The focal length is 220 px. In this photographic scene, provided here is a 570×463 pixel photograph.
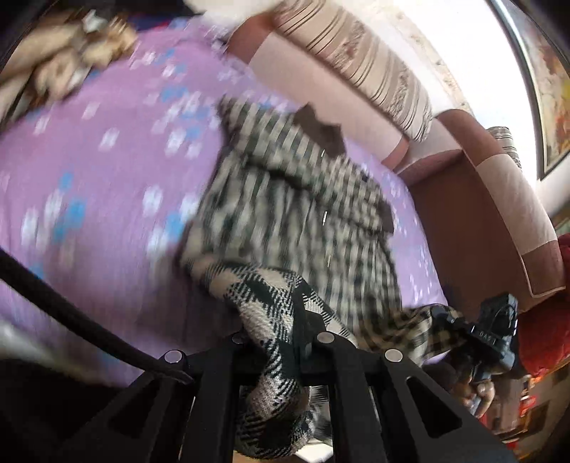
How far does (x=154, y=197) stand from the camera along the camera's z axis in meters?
0.20

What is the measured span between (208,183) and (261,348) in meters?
0.22

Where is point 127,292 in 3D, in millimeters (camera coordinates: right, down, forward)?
(-133, 47, 147)

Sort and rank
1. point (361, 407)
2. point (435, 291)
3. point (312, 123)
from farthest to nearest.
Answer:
point (435, 291) > point (312, 123) > point (361, 407)

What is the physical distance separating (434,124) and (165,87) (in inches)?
42.90

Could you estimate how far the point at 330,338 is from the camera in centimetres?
7.9

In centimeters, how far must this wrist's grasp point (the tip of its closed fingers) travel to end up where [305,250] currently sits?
15.3

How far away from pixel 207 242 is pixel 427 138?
3.297 ft

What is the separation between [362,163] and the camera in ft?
2.03

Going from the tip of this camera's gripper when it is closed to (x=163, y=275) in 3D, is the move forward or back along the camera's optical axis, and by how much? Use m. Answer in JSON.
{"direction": "forward", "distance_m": 0.044}

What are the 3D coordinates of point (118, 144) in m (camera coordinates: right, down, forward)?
(-0.201, -0.114, 0.192)

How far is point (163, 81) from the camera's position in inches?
11.14

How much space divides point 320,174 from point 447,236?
695mm

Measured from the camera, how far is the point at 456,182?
0.72 m

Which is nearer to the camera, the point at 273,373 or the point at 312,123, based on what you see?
the point at 273,373

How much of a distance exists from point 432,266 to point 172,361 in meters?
0.79

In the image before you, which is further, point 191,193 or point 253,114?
point 253,114

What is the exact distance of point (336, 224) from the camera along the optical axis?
34.7 cm

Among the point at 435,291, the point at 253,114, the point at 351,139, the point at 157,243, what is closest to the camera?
the point at 157,243

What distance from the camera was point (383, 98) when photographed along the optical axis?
22.91 inches

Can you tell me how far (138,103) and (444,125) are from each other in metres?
1.22

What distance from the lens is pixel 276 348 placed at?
74 millimetres

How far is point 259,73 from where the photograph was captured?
525 mm

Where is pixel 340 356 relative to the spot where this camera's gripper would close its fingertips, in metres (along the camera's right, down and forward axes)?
(0.020, 0.007, -0.063)

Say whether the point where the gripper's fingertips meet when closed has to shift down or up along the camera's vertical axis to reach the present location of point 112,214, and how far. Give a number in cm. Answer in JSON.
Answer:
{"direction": "up", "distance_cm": 5.8}

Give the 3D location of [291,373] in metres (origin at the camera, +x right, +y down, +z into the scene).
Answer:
(0.003, 0.049, 0.069)

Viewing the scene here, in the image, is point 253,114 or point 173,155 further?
point 253,114
